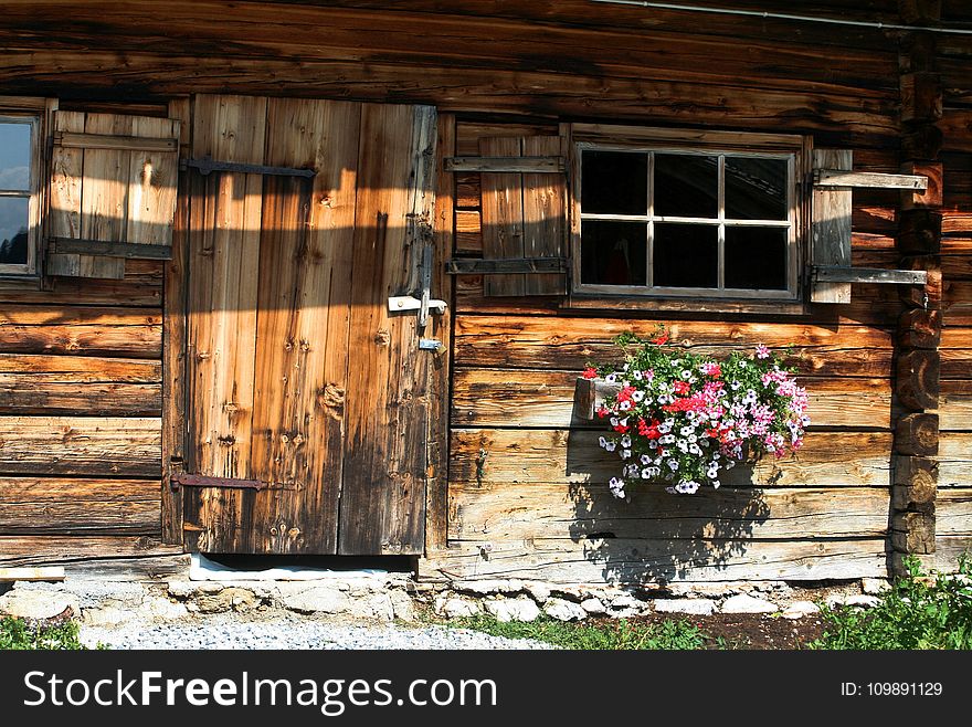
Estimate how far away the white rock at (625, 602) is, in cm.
496.1
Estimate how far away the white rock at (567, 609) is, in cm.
487.5
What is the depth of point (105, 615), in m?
4.559
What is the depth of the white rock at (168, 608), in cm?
465.2
